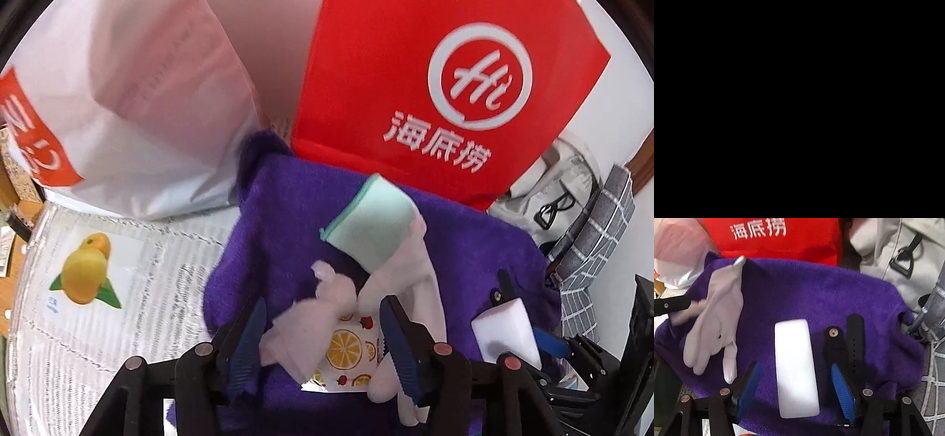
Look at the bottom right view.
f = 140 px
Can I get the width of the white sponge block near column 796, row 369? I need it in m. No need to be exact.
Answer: 0.03 m
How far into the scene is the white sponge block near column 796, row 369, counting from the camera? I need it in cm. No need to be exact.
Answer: 10 cm
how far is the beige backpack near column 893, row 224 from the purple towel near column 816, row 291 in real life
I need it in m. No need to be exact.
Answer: 0.14 m
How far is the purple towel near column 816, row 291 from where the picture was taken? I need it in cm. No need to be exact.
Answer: 19 cm
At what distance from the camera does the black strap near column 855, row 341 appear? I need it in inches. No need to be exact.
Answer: 6 in
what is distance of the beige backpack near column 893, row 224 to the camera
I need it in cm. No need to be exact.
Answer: 10 cm
